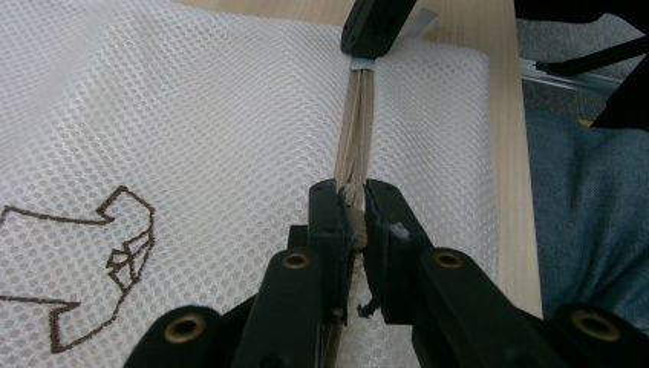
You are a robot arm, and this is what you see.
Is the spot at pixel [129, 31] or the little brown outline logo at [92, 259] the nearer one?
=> The little brown outline logo at [92, 259].
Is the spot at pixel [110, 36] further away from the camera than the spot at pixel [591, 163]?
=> Nope.
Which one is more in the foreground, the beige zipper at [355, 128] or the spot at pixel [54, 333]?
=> The spot at pixel [54, 333].
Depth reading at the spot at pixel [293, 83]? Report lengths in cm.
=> ~17.3 cm.
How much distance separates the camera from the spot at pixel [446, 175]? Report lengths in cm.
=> ~15.6 cm.
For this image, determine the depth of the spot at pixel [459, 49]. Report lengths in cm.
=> ~18.9 cm.
